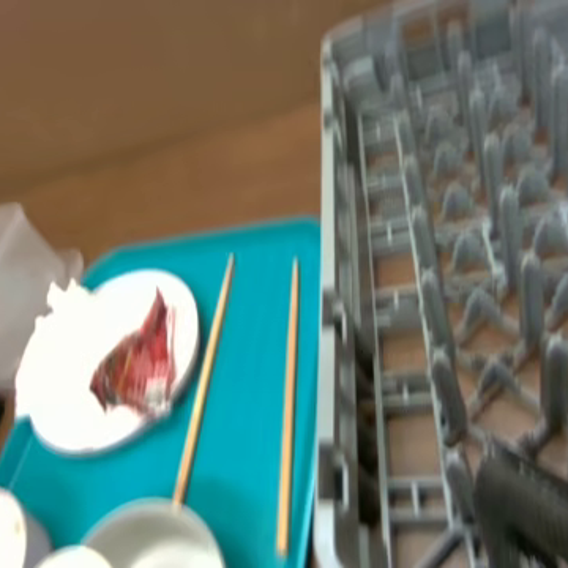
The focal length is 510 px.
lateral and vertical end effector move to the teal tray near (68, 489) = 134 millimeters to the left, 263 millimeters down
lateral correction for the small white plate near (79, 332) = Left
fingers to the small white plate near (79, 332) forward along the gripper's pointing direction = 367 millimeters
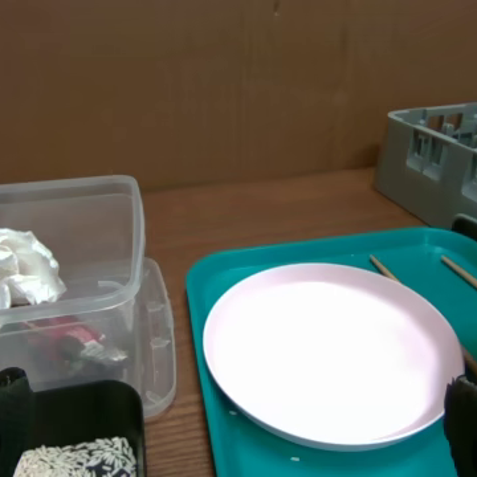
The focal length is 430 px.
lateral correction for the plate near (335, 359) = Right
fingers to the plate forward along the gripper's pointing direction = 180 millimeters
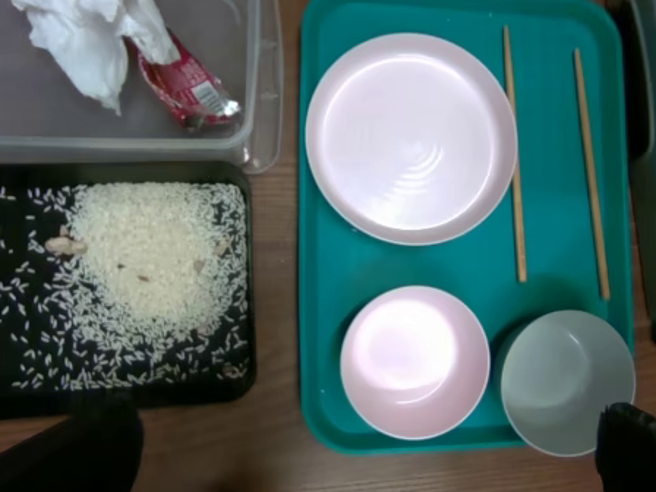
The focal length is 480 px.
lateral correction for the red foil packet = Left
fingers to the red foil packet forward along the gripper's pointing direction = 341 millimeters
